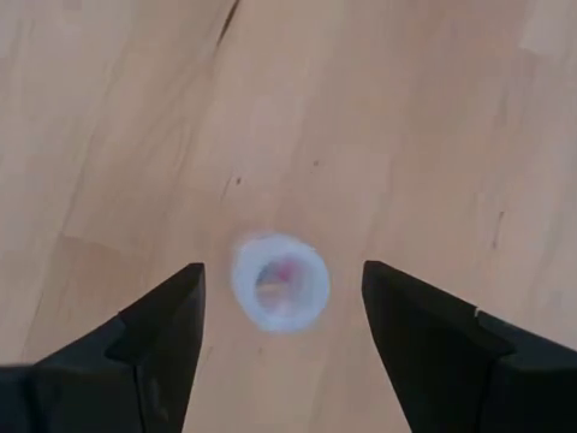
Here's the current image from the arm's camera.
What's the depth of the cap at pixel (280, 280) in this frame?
The camera is 18.9 centimetres from the cap at pixel (280, 280).
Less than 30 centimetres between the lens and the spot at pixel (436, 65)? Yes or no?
Yes
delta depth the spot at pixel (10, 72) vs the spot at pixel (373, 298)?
The spot at pixel (10, 72) sits 6.2 centimetres further back.
